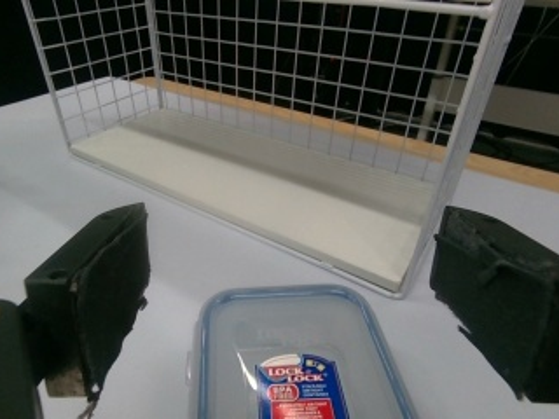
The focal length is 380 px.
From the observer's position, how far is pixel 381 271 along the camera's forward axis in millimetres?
280

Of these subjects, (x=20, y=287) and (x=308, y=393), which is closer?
(x=308, y=393)

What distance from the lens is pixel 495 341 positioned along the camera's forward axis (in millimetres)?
79

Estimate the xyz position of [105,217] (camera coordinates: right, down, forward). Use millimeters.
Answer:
(-39, 2, 83)

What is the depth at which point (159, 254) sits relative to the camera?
0.306 meters

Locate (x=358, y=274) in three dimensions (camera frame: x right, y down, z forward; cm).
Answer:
(5.8, 4.8, 28.5)

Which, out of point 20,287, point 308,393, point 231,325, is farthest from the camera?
point 20,287

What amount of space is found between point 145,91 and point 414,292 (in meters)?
0.480

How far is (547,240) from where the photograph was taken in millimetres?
338

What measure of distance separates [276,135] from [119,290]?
0.414m

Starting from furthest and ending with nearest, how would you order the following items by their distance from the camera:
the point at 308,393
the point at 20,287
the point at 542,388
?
the point at 20,287 → the point at 308,393 → the point at 542,388

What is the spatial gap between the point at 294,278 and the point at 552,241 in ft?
0.741

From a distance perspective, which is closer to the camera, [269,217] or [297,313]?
[297,313]

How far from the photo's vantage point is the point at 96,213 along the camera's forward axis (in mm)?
346

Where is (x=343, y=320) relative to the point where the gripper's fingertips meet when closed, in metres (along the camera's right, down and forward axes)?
(0.031, 0.050, 0.084)

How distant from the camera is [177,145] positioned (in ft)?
1.440

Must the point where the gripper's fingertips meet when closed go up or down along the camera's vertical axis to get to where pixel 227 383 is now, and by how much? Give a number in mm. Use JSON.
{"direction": "down", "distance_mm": 70}

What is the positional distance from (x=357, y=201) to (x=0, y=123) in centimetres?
51.1

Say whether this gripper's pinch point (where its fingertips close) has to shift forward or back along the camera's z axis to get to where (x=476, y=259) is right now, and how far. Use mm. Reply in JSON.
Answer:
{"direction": "back", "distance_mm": 30}

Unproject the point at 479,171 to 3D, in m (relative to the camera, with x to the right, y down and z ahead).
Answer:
(0.223, -0.042, 0.441)

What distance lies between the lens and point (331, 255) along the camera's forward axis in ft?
0.960

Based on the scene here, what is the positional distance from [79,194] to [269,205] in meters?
0.196

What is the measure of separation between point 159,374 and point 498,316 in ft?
0.643

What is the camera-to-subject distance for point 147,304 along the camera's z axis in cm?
26.0

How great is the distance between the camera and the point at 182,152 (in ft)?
1.397

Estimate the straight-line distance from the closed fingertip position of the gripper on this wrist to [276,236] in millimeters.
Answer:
201

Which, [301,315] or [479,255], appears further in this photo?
[301,315]
